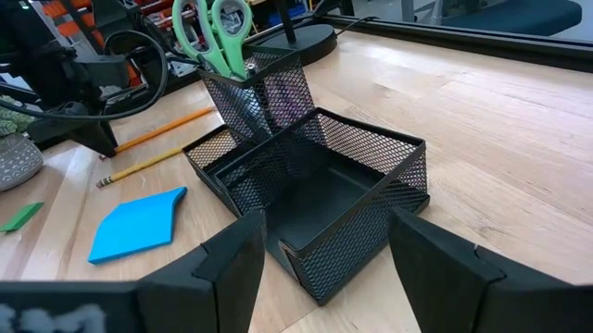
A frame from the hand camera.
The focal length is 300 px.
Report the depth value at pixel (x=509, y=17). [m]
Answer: Around 1.448 metres.
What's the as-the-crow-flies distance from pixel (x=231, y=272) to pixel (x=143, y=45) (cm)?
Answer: Around 59.6 centimetres.
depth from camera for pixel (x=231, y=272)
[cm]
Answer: Around 6.7 centimetres.
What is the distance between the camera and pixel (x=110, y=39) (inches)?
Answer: Around 20.2 inches.
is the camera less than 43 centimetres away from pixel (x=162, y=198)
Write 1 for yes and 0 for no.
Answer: 1
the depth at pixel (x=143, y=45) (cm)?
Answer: Around 54.0 centimetres.
